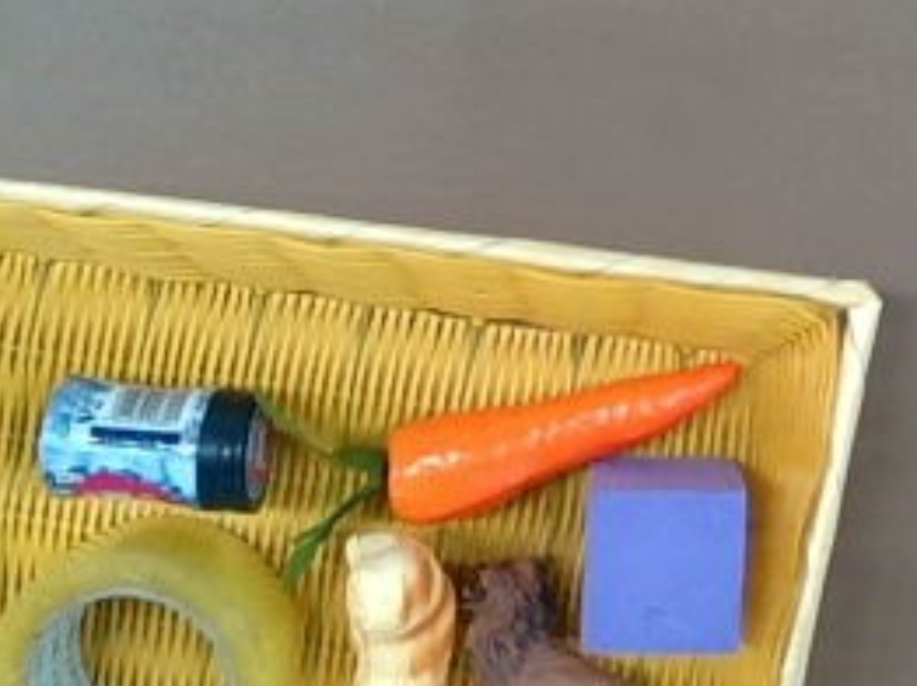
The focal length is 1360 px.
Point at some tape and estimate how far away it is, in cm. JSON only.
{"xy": [187, 565], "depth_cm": 52.0}
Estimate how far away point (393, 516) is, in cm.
56.1
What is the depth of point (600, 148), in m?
0.550
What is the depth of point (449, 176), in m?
0.552
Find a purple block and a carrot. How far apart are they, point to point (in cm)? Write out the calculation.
Purple block: at (666, 519), depth ≈ 50.2 cm
Carrot: at (467, 460), depth ≈ 52.6 cm
Gap in the image plane ≈ 7.9 cm
Depth gap = 52.6 − 50.2 = 2.4 cm
Distance = √(gap in the image plane² + depth gap²) = √(7.9² + 2.4²) = 8.3 cm
